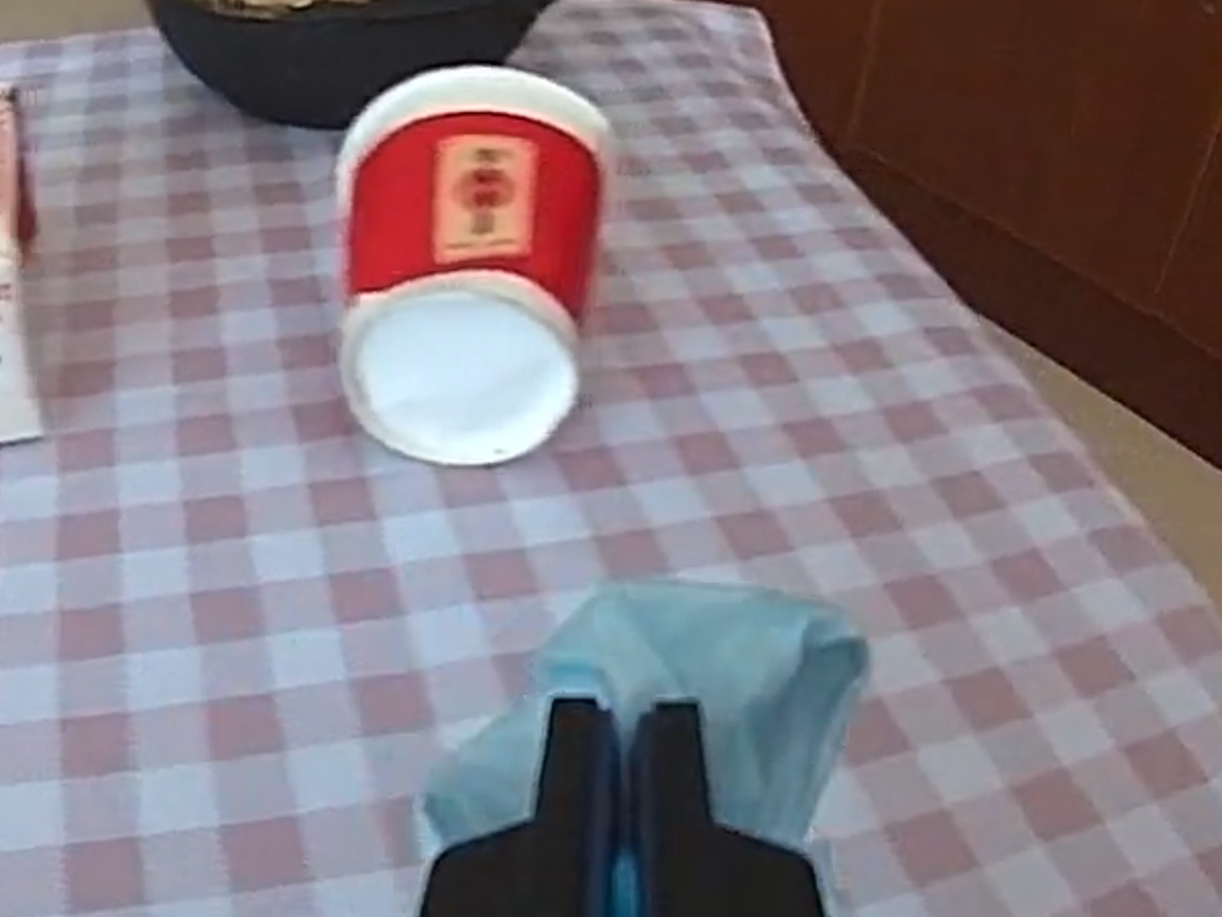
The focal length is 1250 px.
If you edit the photo so the red cup near 477,288 and the blue mask near 726,695 trade places, would the red cup near 477,288 then be on the left or right of the blue mask near 726,695? Return JSON.
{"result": "right"}
Approaching the blue mask near 726,695 to sweep it over to the red cup near 477,288: come at it from the right or left, in camera terms? Return JSON.
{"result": "right"}
If a second camera were placed far out along the first camera's view direction, facing back at it, which object would it see as more distant, the red cup near 477,288 or the blue mask near 726,695? Return JSON.
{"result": "the blue mask"}
